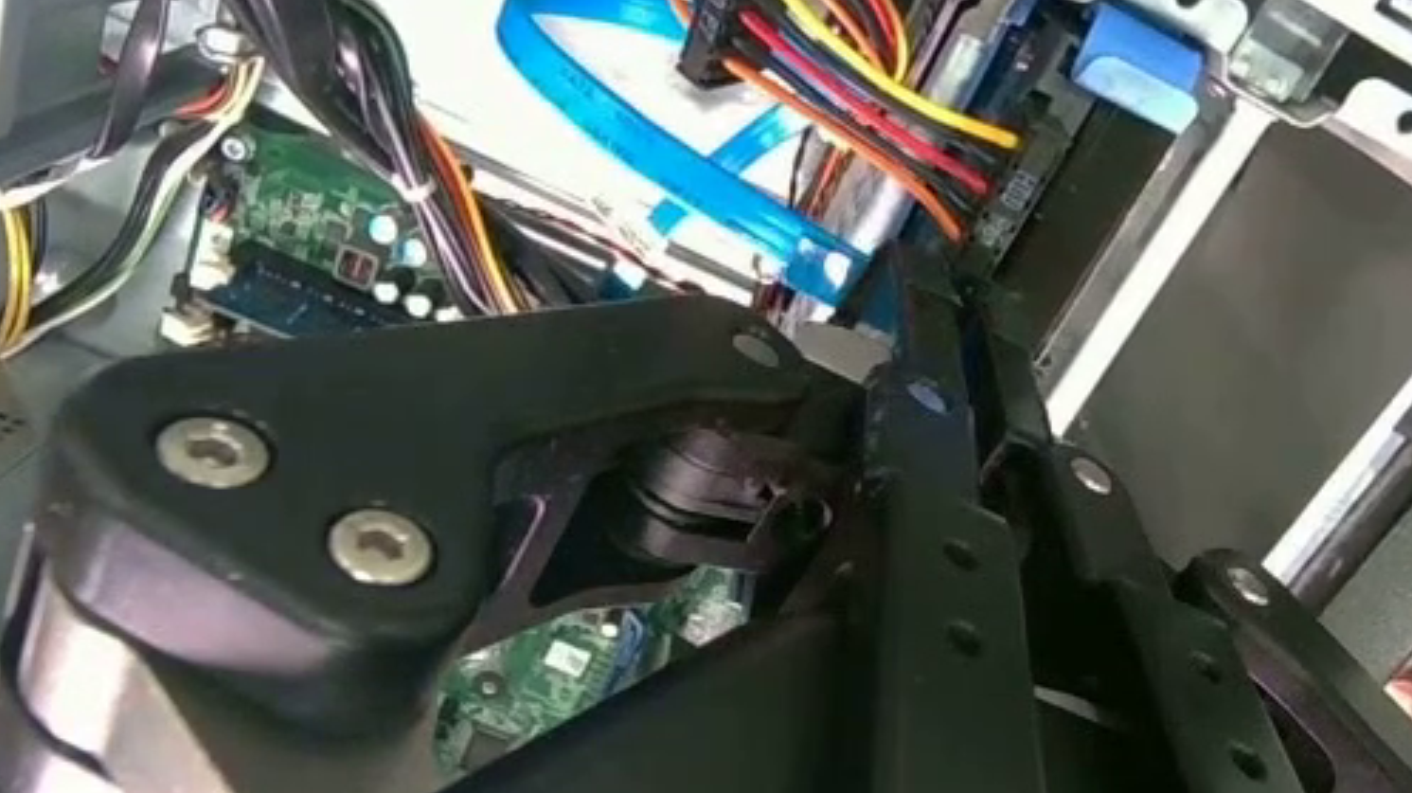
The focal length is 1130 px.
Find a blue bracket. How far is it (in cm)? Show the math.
Position in the image: (1132, 66)
Endpoints: (1082, 35), (1194, 91)
Size in pixels = √((1194 − 1082)² + (91 − 35)²) = 125 px
Physical size ≈ 1.7 cm
Distance from the camera = focal length × physical size / size in pixels = 1130 × 1.7 / 125 = 15.4 cm
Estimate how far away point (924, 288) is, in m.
0.149
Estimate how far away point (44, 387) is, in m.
0.315
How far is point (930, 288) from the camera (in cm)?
15.0
